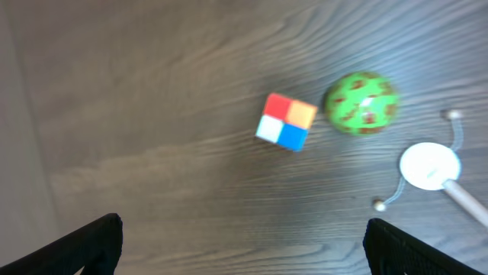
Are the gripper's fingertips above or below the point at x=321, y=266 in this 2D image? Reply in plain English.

The gripper's fingertips appear above the point at x=321, y=266 in the 2D image.

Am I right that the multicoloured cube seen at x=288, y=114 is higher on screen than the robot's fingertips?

Yes.

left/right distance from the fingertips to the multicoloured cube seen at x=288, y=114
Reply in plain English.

Something like 0.046 meters right.

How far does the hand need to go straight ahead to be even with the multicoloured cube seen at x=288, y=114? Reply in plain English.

Roughly 0.174 meters.

